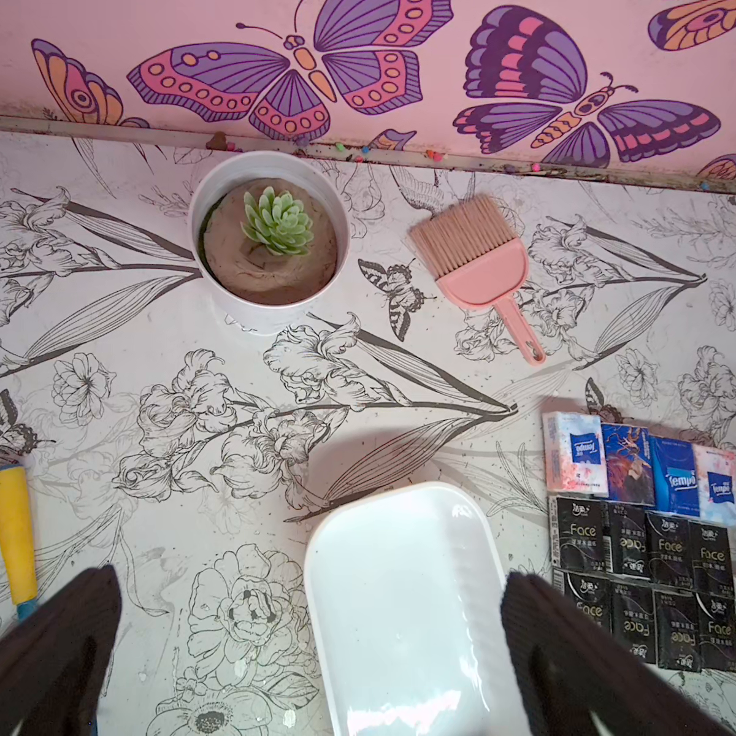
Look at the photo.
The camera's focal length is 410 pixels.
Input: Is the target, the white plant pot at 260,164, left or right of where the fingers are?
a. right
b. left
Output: b.
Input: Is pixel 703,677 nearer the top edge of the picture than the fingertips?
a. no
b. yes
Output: a.
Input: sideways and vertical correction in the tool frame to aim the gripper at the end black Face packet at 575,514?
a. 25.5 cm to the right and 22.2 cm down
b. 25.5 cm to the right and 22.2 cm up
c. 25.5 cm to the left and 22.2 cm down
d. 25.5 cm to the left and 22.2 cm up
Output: a.
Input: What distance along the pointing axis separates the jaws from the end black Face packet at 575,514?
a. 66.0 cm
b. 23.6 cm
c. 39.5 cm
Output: b.
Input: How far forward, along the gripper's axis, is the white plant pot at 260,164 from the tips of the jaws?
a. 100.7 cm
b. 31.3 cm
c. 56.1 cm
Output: b.
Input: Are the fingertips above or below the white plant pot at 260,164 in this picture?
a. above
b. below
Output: b.
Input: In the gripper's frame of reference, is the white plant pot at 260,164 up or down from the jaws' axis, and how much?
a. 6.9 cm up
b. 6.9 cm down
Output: a.
